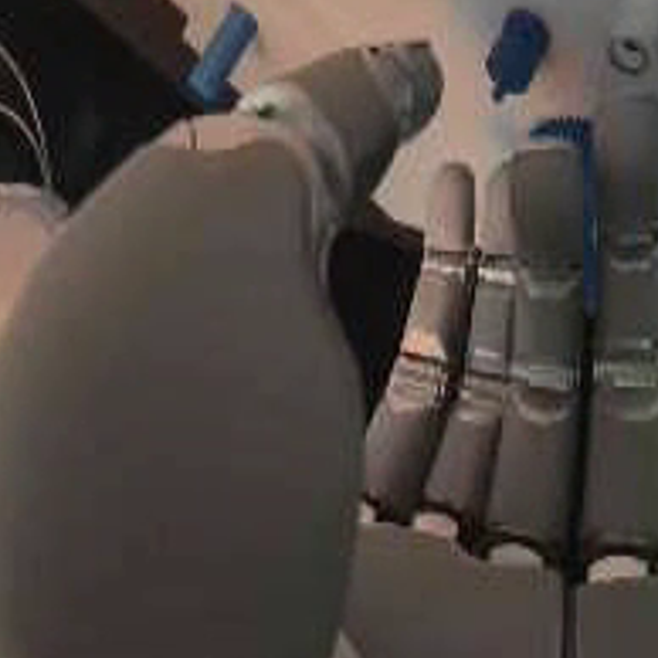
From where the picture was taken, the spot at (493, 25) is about 11 cm away.
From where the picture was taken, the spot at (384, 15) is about 14 cm away.
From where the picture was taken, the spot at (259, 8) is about 19 cm away.
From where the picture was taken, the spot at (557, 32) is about 10 cm away.
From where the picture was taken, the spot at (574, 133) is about 12 cm away.
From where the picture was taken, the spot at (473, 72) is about 14 cm away.
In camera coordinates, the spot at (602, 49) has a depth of 9 cm.
